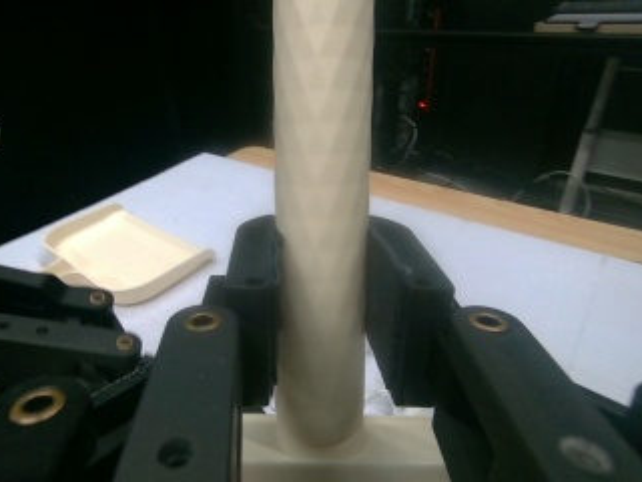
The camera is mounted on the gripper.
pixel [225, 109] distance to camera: 5 ft.
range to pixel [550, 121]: 5 ft.
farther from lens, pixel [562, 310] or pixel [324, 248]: Pixel [562, 310].
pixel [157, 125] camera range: 4 ft.
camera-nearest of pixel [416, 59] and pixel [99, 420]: Pixel [99, 420].
